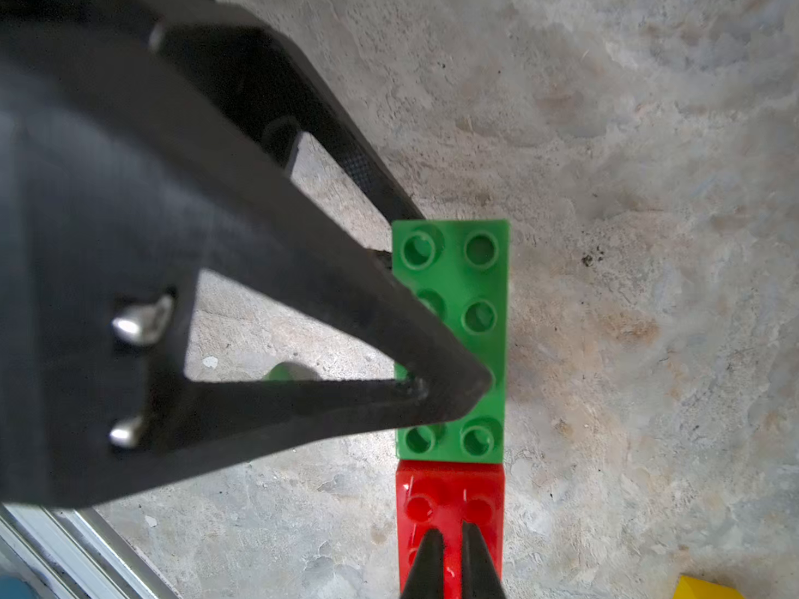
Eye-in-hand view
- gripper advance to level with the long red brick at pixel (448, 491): 1.3 centimeters
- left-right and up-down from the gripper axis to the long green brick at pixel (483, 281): right by 0.9 centimeters, then up by 5.6 centimeters
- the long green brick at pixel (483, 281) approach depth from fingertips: 3.1 centimeters
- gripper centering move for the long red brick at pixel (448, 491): left by 0.0 centimeters, then up by 0.3 centimeters
